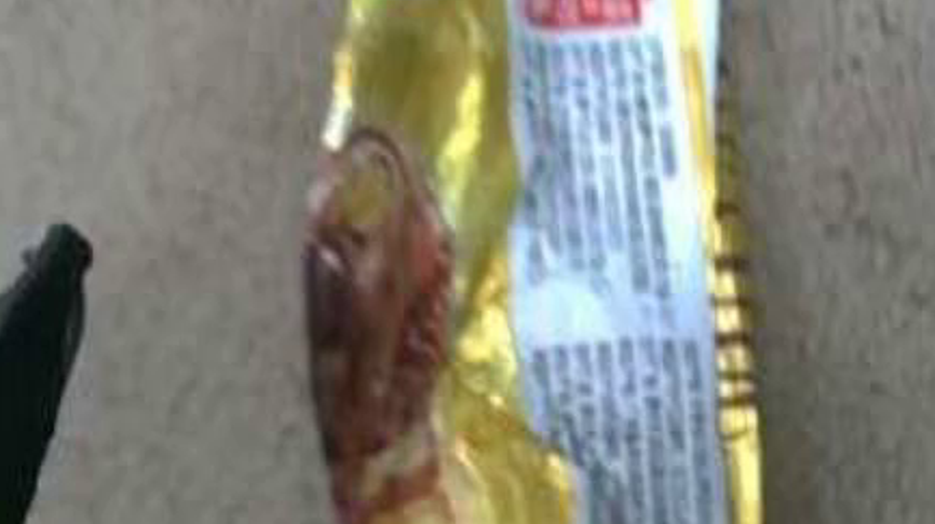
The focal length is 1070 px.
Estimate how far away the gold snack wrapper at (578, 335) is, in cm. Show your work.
True span: about 7.1 cm
Edges: (307, 356), (752, 323)
Apparent span = sqrt((752 - 307)^2 + (356 - 323)^2) = 446 px
Distance from the camera = focal length * true span / apparent span = 1070 * 7.1 / 446 = 17.0 cm
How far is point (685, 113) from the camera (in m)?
0.178
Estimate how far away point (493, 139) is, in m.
0.176
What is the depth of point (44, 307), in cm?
11.3
